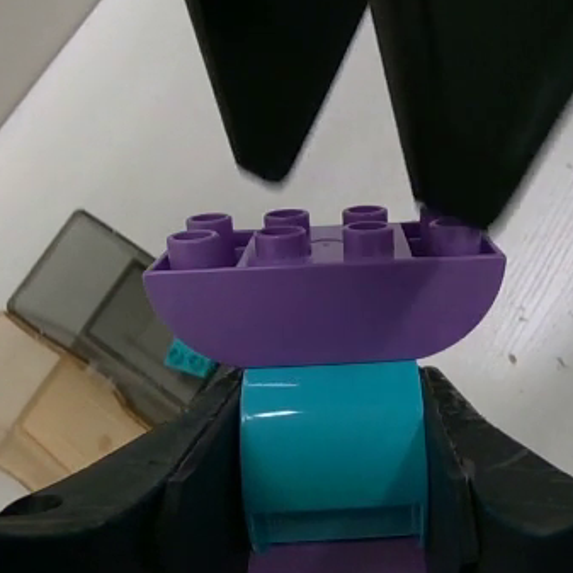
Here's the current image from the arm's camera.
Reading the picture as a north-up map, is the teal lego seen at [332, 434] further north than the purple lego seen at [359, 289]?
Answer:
no
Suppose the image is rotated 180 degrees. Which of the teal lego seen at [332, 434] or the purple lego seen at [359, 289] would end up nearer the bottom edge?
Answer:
the purple lego
